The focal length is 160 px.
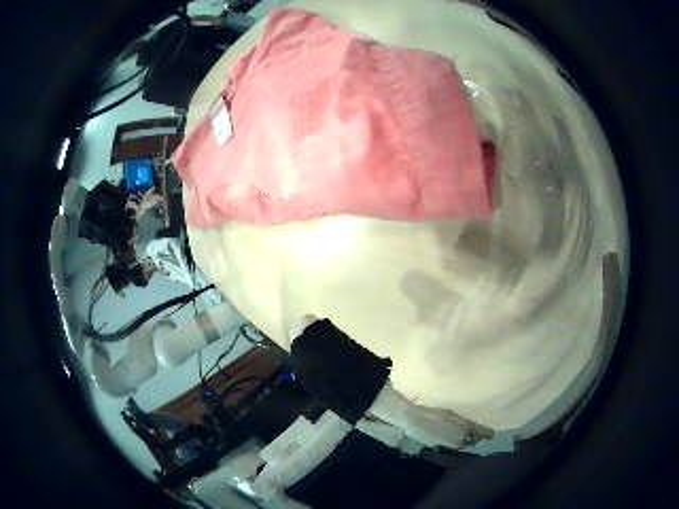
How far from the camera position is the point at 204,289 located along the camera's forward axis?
0.49 metres

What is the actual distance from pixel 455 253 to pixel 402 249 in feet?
0.14

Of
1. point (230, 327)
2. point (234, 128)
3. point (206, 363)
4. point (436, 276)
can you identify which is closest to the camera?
point (436, 276)

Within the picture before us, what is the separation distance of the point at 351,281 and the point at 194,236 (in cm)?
64.7

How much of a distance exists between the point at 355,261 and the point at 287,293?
12.9 centimetres

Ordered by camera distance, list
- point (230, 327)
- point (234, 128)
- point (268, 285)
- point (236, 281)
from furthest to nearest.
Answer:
point (230, 327) → point (236, 281) → point (268, 285) → point (234, 128)

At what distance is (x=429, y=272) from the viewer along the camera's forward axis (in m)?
0.12

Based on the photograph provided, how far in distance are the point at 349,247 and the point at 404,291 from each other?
65 mm

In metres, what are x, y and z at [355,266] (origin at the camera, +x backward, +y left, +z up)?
(-0.153, -0.020, -0.015)

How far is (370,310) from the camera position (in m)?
0.16

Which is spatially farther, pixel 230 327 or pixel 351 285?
pixel 230 327

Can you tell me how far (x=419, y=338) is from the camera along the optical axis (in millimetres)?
135

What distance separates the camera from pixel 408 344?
143 mm

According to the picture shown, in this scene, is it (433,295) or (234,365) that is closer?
(433,295)

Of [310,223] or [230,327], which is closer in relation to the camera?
[310,223]

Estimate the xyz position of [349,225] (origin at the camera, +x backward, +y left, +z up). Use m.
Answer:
(-0.145, -0.013, 0.022)

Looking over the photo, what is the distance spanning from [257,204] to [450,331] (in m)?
0.23

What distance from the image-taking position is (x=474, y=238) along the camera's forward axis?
0.303 ft

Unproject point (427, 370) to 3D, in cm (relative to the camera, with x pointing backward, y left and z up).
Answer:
(-13.7, -10.6, -13.6)

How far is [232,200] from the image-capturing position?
0.17m

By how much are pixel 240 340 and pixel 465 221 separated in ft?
7.02

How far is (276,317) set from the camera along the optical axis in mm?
269

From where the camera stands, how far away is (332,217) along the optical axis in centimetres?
15.2
